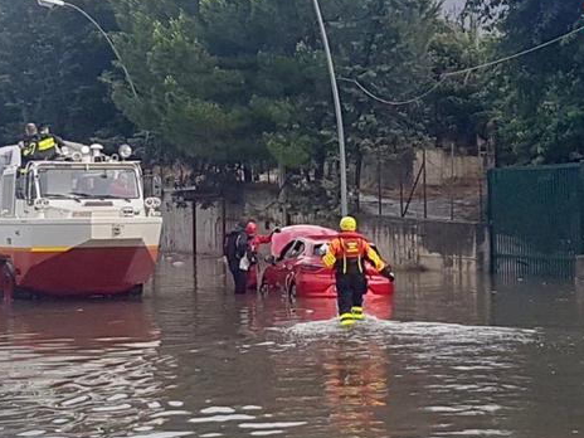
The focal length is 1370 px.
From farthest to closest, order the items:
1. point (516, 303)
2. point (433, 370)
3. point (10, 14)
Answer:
point (10, 14) > point (516, 303) > point (433, 370)

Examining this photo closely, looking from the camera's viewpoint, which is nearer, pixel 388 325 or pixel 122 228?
pixel 388 325

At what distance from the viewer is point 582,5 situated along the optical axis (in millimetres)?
32890

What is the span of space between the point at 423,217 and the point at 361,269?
18660 mm

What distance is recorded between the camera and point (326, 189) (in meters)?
38.6

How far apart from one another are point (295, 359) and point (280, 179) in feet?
86.3

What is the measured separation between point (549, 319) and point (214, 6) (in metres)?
21.4

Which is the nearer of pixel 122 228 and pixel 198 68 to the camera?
pixel 122 228

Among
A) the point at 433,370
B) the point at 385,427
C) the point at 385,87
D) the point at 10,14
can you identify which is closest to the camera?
the point at 385,427

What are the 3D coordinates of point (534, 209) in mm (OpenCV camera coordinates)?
(5472, -213, 30854)

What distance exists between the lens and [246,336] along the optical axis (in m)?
18.4

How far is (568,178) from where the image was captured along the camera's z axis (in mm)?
30008

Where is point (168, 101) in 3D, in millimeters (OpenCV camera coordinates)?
(-3641, -3456, 40122)

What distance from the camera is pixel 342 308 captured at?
1844 cm

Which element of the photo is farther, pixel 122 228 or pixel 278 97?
pixel 278 97

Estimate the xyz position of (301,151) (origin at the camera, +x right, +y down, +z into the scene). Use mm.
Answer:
(258, -1839, 37309)

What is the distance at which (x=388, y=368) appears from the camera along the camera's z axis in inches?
570

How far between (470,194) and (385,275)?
1741 centimetres

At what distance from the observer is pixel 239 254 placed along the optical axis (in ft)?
88.2

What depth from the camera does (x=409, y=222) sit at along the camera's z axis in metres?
35.2

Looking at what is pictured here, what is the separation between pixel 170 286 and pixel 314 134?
28.7 feet

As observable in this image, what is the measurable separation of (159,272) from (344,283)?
20040 mm

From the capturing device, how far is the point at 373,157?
125 feet
